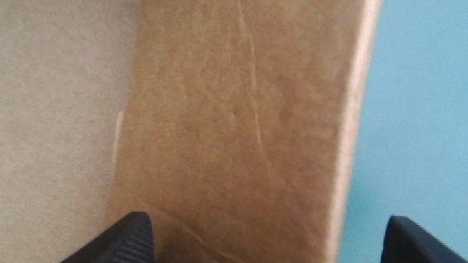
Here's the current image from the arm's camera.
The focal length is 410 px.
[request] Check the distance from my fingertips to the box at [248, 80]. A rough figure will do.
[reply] Straight-line range from the fingertips to the box at [248, 80]: 5 centimetres.
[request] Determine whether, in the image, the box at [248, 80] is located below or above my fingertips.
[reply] In the image, the box at [248, 80] is above the fingertips.
